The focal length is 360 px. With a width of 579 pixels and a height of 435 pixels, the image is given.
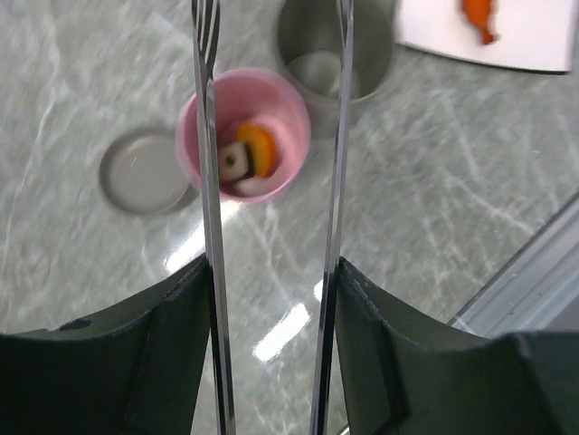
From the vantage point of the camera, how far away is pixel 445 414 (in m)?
0.050

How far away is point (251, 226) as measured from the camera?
443 millimetres

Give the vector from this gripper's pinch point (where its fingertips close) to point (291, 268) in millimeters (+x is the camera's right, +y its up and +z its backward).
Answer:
(10, -44, -297)

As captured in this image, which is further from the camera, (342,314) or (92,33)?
(92,33)

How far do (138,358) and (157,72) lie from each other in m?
0.435

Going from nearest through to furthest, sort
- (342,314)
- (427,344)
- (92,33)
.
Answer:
(427,344) → (342,314) → (92,33)

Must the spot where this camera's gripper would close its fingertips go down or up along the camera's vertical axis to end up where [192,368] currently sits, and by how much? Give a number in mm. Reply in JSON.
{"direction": "down", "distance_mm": 30}

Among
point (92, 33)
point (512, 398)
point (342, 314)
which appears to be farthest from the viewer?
point (92, 33)

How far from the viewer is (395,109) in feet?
1.439

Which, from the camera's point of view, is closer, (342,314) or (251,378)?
(342,314)

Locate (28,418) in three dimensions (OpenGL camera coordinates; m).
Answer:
(-0.035, -0.027, -0.048)

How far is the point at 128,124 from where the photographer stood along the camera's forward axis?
0.435 m

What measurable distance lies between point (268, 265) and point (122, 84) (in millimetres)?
286

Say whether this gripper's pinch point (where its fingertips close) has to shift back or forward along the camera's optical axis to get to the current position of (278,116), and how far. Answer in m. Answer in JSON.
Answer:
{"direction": "forward", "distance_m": 0.253}

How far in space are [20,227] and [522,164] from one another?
0.638m

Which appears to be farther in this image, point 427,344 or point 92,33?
point 92,33

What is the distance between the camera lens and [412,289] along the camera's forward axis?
0.451 metres

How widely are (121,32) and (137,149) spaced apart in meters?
0.146

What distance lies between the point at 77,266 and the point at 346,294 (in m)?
0.437

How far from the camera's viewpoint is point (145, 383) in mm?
76

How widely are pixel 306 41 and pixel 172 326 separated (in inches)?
14.86

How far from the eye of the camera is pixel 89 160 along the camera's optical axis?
17.15 inches

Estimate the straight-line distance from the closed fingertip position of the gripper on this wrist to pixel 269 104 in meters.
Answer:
0.260

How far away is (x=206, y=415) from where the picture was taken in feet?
1.493

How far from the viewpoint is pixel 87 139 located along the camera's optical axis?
0.434 metres

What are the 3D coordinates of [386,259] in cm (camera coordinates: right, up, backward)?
(12.5, -5.0, -44.8)

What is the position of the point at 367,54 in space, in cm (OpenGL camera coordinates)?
(7.3, 15.2, -32.4)
